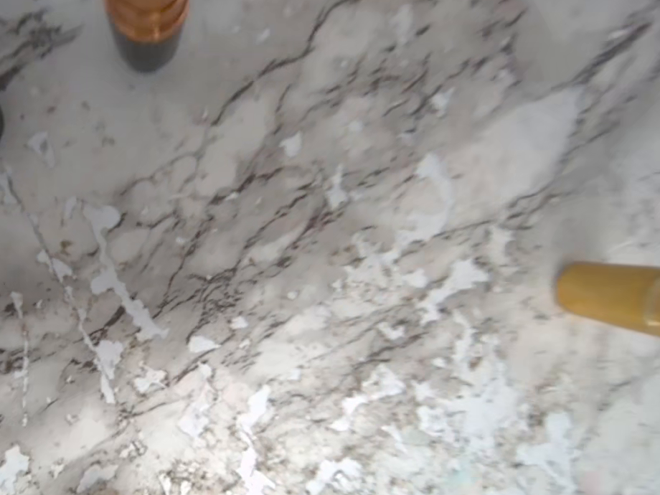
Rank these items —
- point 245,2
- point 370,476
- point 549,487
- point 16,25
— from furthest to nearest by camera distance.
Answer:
point 549,487, point 370,476, point 245,2, point 16,25

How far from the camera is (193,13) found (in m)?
0.140

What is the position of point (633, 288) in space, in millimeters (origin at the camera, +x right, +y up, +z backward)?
(84, -12, -170)

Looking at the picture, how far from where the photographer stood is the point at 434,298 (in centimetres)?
17.6

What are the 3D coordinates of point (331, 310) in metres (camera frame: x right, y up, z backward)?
(-0.001, -0.020, -0.162)

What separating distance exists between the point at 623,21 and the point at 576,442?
0.135 metres

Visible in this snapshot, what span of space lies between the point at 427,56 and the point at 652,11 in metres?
0.078

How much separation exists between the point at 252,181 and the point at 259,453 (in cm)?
8.4

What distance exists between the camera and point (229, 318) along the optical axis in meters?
0.150

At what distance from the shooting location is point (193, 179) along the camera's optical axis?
14.3cm

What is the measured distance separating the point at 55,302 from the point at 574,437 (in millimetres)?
188

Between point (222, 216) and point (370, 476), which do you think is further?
point (370, 476)

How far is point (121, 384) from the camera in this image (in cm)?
13.8

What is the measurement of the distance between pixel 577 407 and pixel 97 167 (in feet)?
0.605

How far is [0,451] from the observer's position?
0.411 feet

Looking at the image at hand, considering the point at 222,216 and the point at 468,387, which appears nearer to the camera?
the point at 222,216

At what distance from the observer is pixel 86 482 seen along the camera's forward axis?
0.446ft

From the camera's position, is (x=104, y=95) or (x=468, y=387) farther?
(x=468, y=387)

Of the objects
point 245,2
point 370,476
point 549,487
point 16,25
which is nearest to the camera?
point 16,25

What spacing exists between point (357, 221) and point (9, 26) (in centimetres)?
11.6

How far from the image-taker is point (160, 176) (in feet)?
0.457

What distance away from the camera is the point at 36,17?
0.406 ft

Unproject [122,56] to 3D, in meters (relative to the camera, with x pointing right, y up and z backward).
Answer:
(-0.059, 0.051, -0.131)
